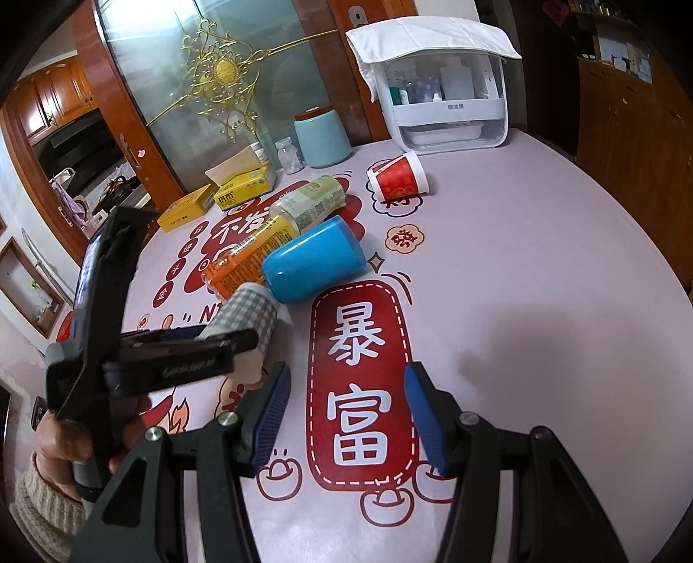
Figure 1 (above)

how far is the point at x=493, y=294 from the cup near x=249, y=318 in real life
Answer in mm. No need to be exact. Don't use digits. two hundred thirty-five millimetres
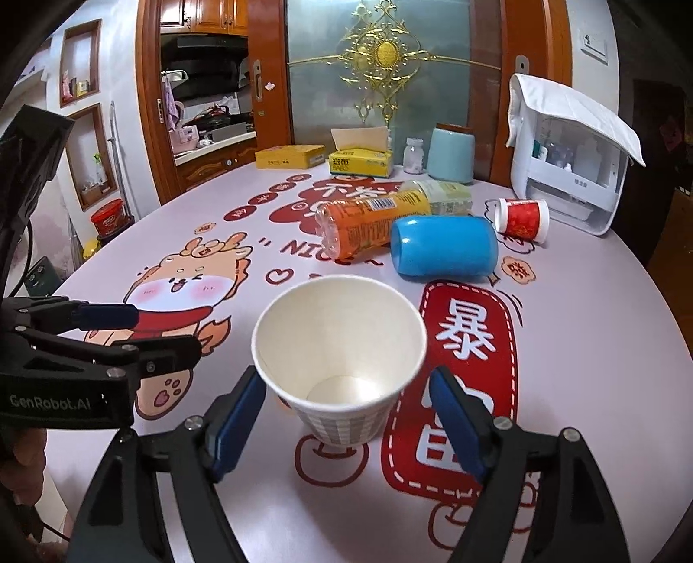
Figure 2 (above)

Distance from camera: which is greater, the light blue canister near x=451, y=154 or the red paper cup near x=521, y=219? the light blue canister
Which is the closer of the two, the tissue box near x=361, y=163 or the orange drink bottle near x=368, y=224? the orange drink bottle
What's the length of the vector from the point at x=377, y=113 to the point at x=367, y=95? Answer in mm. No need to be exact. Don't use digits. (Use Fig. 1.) fifty-five millimetres
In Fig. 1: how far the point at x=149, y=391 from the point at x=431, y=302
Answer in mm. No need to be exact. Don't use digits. two hundred forty-two millimetres
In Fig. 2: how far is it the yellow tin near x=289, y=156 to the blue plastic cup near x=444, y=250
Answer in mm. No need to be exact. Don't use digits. five hundred fifty-four millimetres
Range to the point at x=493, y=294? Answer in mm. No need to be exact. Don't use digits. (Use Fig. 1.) two hundred thirty-six millimetres
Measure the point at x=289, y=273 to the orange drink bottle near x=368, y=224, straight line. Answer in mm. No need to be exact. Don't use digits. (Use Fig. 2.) ninety-nine millimetres
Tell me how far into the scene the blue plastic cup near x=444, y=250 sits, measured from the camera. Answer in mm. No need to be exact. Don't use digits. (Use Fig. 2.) two hundred thirty-five millimetres
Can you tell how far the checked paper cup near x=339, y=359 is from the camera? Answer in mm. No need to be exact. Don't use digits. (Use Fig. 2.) one hundred fifty-six millimetres
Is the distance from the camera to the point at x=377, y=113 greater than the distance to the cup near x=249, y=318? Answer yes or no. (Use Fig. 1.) yes
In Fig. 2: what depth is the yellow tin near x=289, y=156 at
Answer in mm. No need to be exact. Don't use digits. six hundred eleven millimetres
